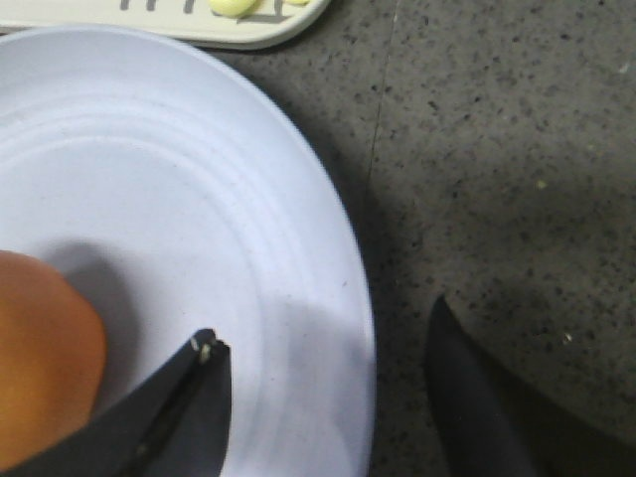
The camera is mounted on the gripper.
Seen from the camera, pixel (69, 310) lies at a depth of 146 mm.
Between pixel (592, 307) and pixel (554, 141), the distance is 54 mm.
The segment joining pixel (70, 250) and pixel (415, 231) has a length of 128 mm.
The direct distance between pixel (150, 122) and pixel (69, 310) works out to 74 mm.
Pixel (554, 141) has a depth from the camera of 163 mm.
The camera sees pixel (116, 383) at a depth of 171 mm.
Comparing how far pixel (150, 122) and pixel (592, 307) are from the camera, the nearer is pixel (592, 307).
The distance from the camera to pixel (415, 231) is 165 mm.
